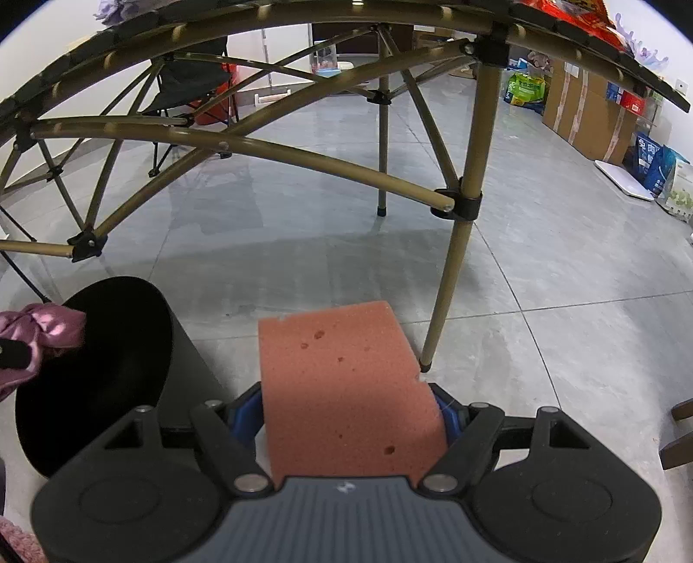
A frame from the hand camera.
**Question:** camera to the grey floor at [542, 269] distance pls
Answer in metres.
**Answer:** Depth: 0.664m.

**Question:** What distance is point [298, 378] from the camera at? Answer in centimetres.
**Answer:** It's about 12.3cm away.

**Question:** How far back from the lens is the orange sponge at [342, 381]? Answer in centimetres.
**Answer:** 12.3cm or so.

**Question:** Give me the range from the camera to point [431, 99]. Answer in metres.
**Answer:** 1.526m, roughly.

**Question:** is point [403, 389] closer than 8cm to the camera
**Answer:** no

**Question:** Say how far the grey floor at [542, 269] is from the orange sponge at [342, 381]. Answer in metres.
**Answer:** ~0.724m

